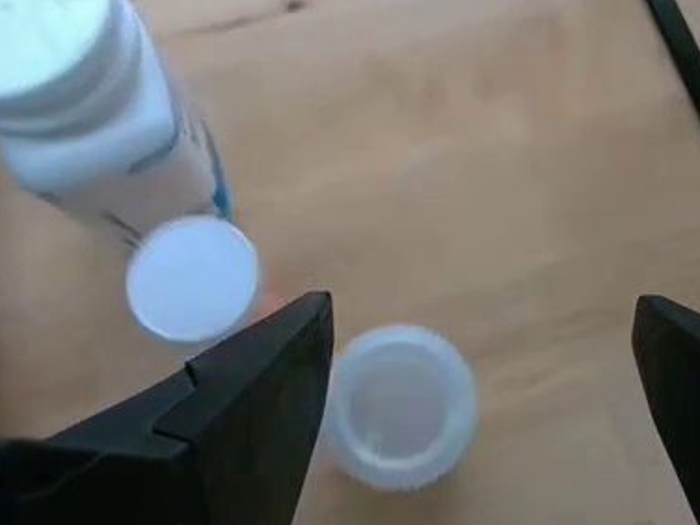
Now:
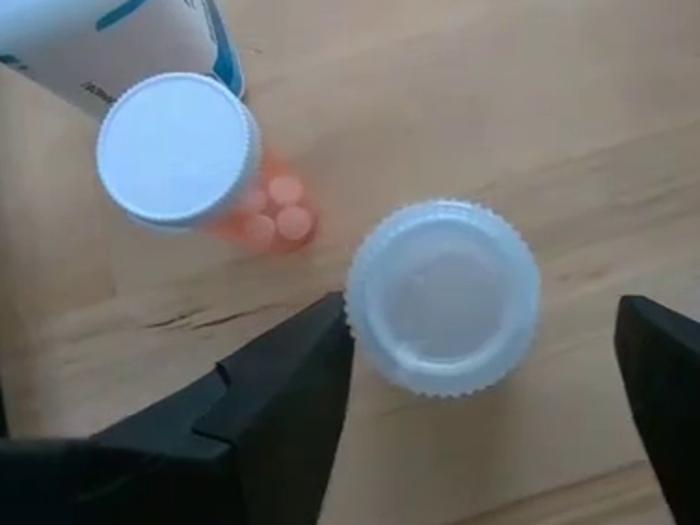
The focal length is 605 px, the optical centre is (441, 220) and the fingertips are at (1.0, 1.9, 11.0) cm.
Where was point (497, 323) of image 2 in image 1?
[440, 428]
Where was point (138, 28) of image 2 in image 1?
[160, 171]
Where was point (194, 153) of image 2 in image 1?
[211, 284]
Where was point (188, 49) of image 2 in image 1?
[195, 185]
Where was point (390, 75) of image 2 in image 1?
[360, 203]
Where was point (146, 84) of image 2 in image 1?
[173, 225]
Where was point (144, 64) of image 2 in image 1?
[162, 199]
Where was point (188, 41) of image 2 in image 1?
[196, 179]
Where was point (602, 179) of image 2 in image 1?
[537, 297]
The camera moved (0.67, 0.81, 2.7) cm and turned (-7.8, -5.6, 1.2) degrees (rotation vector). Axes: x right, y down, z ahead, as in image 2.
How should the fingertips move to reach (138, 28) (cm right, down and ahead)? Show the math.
Same point in image 1: (160, 171)
Lens distortion: small
Without the rotation = (160, 171) rotated by (7.8, 5.6, -1.2) degrees = (223, 95)
Shift in x = 223 - 138 = 85 px
Pixels from centre = 223 - 441 = -218 px
Depth = (focal length * move right - pixels from centre * move ahead) / shift = (605 * 0.67 - (-218) * 2.7) / 85 = (405.35 - (-588.6)) / 85 = 993.95 / 85 = 11.7 cm
Right of the camera = (x - centre x) * depth / focal length = (138 - 441) * 11.7 / 605 = -5.9 cm
Down from the camera = (y - centre y) * depth / focal length = (28 - 220) * 11.7 / 605 = -3.7 cm
From the fingertips = (right, down, depth) - fingertips = (-5.9, -3.7, 11.7) - (1.0, 1.9, 11.0) = (-6.9, -5.6, 0.7) cm
Between the fingers? no
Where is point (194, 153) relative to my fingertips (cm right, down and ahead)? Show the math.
Same point in image 1: (211, 284)
Lens distortion: small
Without the rotation = (211, 284) rotated by (7.8, 5.6, -1.2) degrees = (278, 205)
Shift in x = 278 - 194 = 84 px
Pixels from centre = 278 - 441 = -163 px
Depth = (focal length * move right - pixels from centre * move ahead) / shift = (605 * 0.67 - (-163) * 2.7) / 84 = (405.35 - (-440.1)) / 84 = 845.45 / 84 = 10.1 cm
Right of the camera = (x - centre x) * depth / focal length = (194 - 441) * 10.1 / 605 = -4.1 cm
Down from the camera = (y - centre y) * depth / focal length = (153 - 220) * 10.1 / 605 = -1.1 cm
From the fingertips = (right, down, depth) - fingertips = (-4.1, -1.1, 10.1) - (1.0, 1.9, 11.0) = (-5.1, -3.0, -0.9) cm
Between the fingers? no
